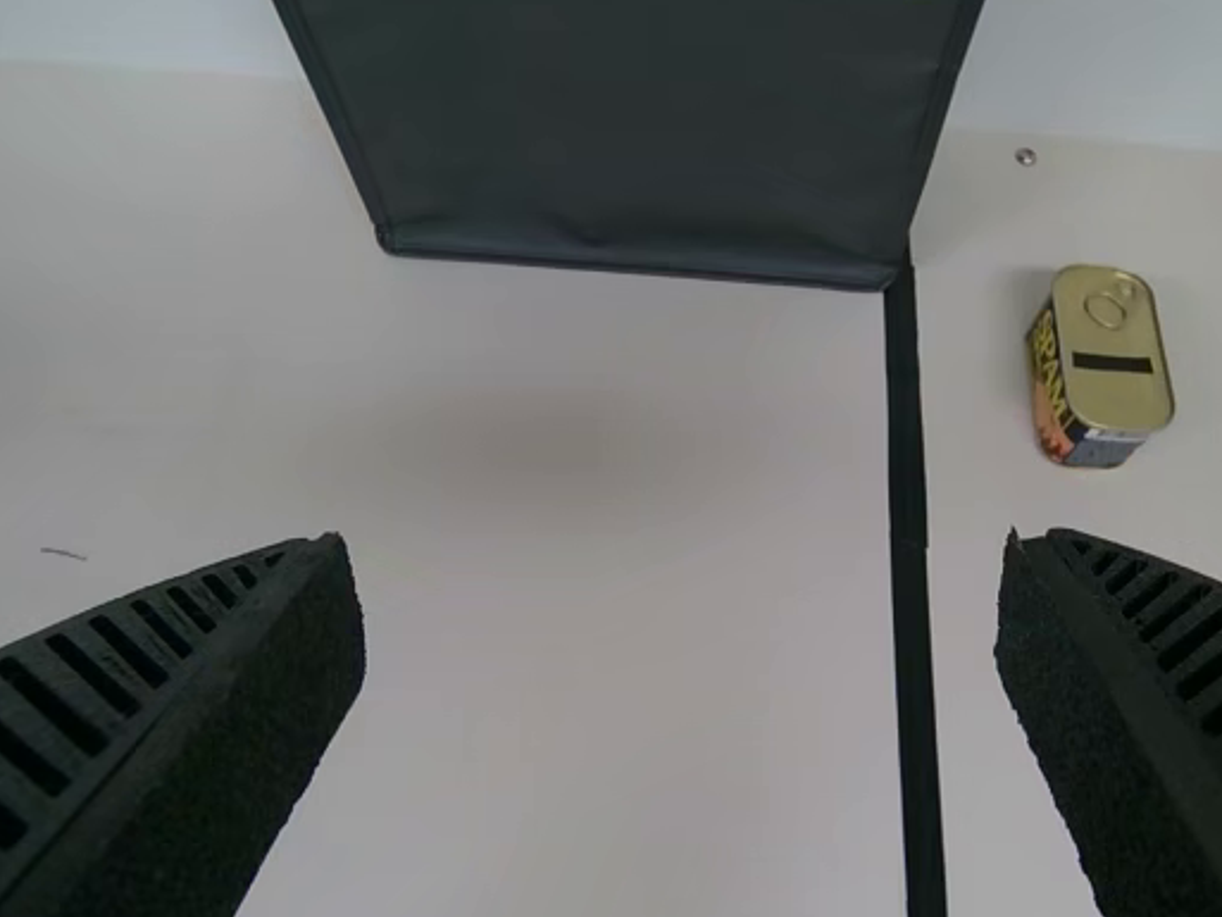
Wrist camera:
the small tin camera distance: 46.3 cm
width of the small tin in scene: 6.4 cm
est. length of the small tin: 10.7 cm
